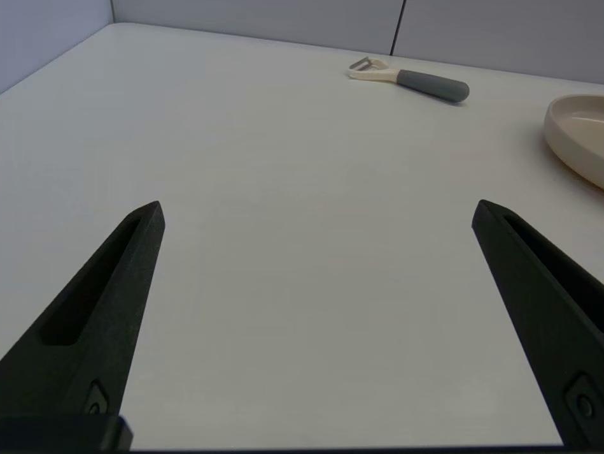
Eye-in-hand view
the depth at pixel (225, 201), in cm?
I'd say 29.7 centimeters.
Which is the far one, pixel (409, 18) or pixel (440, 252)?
I'd go with pixel (409, 18).
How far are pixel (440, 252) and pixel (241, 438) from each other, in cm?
About 17.6 centimeters, straight-line.
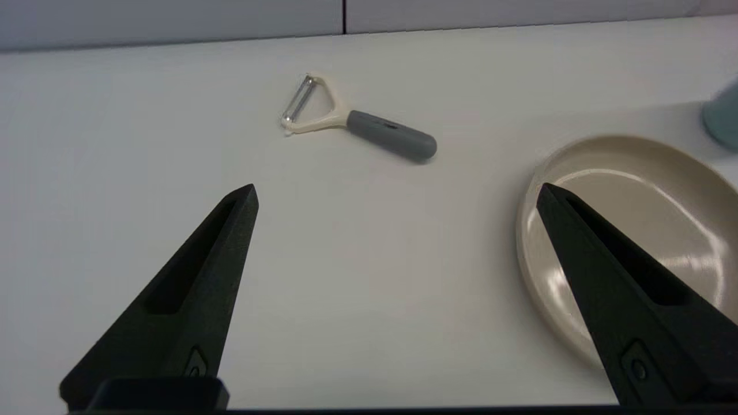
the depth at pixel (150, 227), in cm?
I'd say 31.7 centimeters.
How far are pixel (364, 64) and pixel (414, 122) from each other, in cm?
About 8.7 centimeters, straight-line.
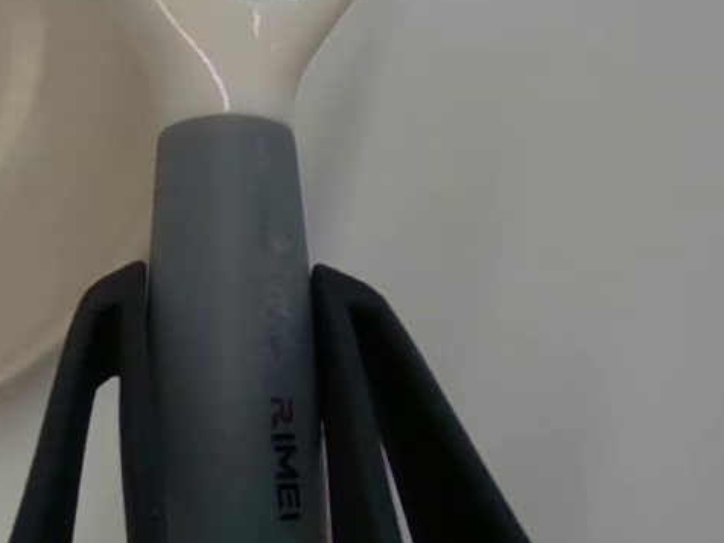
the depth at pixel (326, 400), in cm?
I'd say 11.1 centimeters.
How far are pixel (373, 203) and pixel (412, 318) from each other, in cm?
About 3.1 centimeters, straight-line.
